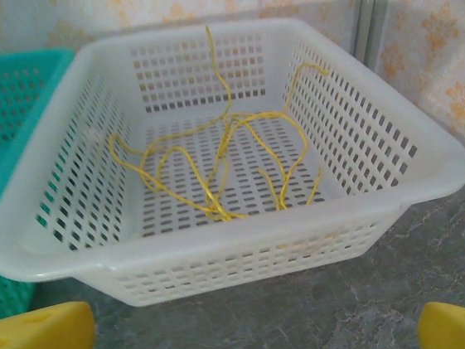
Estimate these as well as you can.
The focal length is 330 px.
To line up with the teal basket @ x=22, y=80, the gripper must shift left.
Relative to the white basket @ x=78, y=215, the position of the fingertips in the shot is lower.
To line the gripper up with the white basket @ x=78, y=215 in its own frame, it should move 12.2 cm left and 3.6 cm down.
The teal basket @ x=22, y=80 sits 36.9 cm from the camera.
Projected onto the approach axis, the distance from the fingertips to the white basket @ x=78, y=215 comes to 12.4 cm.
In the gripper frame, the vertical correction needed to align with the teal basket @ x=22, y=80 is 3.0 cm up.
